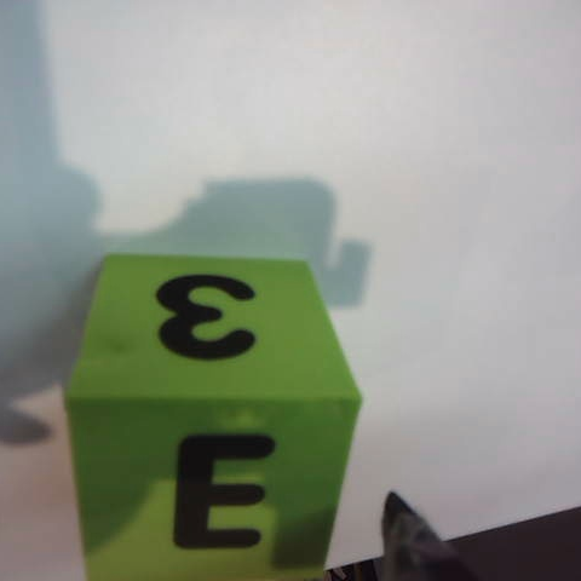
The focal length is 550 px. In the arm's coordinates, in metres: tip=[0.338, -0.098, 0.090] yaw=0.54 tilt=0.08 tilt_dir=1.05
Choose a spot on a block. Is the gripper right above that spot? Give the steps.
Block: pixel (214, 400)
Where the gripper would land: (183, 490)
Gap right in the picture: about 0.005 m
Gap up in the picture: about 0.019 m
Picture right, in the arm's axes = (cos(yaw), sin(yaw)) = (cos(0.54), sin(0.54)) = (0.858, 0.514)
Picture up, in the arm's axes = (-sin(yaw), cos(yaw)) = (-0.514, 0.858)
Move = gap right * picture right + gap up * picture up = 0.005 * (0.858, 0.514) + 0.019 * (-0.514, 0.858) = (-0.005, 0.019) m
Goal = tip + move = (0.338, -0.098) + (-0.005, 0.019) = (0.333, -0.079) m
Distance to move = sqrt((-0.005)^2 + 0.019^2) = 0.01965 m
Lined up (within 0.02 m)? 0.01965 < 0.02, so yes
